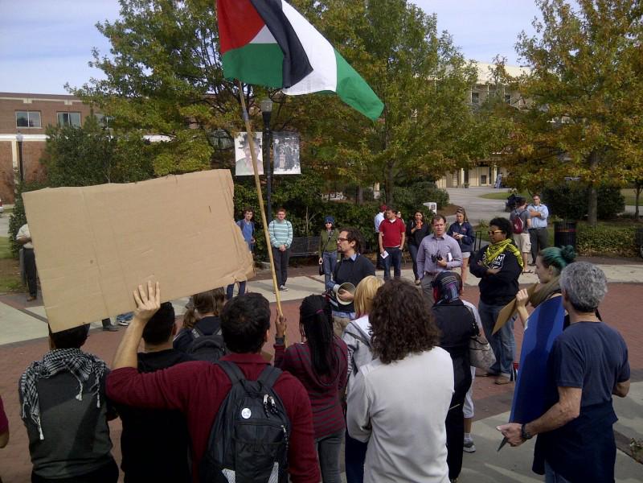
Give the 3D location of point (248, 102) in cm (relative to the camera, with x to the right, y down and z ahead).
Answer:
(-198, -377, 1627)

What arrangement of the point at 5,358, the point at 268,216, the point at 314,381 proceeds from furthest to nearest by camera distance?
the point at 268,216
the point at 5,358
the point at 314,381

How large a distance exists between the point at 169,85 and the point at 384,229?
6560mm

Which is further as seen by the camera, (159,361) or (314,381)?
(314,381)

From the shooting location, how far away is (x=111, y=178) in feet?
60.7

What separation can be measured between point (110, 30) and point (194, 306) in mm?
13208

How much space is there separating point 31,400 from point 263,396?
1189 millimetres

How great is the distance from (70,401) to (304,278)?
12.1m

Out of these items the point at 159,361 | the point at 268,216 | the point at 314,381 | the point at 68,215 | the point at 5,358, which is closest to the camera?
the point at 68,215

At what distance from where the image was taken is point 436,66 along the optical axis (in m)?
16.6

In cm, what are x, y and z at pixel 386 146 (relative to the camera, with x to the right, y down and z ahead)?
(183, -269, 1689)

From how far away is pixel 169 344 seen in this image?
122 inches

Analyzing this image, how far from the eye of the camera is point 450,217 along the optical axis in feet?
95.3

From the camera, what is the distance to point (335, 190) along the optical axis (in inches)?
827

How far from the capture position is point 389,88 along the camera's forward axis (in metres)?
15.9

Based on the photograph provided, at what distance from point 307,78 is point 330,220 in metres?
7.27

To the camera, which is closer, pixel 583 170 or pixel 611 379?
pixel 611 379

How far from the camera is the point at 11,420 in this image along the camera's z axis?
20.2 ft

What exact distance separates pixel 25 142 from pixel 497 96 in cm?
4335

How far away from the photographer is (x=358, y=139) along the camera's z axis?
16.8 m

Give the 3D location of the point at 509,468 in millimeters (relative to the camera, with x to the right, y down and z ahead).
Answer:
(1572, 1895, 5008)

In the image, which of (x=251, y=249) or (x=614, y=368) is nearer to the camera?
(x=614, y=368)

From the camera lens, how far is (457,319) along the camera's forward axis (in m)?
4.38
